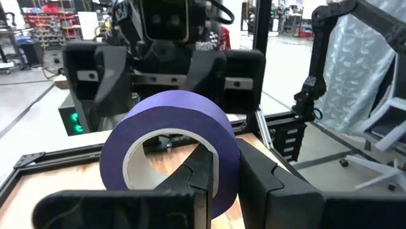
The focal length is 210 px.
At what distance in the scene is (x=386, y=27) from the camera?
1.903ft

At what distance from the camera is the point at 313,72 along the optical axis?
75.9cm

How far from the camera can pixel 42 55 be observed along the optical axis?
12.634ft

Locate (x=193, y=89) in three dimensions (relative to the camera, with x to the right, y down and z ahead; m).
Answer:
(-0.008, -0.020, 0.153)

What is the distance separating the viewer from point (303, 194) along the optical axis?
4.3cm

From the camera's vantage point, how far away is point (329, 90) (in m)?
2.286

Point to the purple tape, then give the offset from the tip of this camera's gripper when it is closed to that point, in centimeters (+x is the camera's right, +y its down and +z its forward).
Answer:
[169, 149], offset (-12.6, 9.1, 57.1)

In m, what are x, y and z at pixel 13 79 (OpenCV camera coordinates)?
(-3.293, -0.636, 3.493)

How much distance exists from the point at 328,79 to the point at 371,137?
1040 mm

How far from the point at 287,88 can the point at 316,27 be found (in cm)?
260.3

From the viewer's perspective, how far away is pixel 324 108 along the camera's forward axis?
239.7cm

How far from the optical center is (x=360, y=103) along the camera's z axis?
201.2 cm

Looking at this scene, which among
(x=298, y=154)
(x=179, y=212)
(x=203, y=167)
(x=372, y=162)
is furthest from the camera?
(x=372, y=162)

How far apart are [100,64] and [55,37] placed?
482.5 centimetres

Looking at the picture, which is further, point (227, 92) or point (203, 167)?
point (227, 92)

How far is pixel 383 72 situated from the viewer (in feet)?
5.876

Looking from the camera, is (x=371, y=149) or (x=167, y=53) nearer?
(x=167, y=53)

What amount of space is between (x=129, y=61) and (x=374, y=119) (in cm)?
166.1
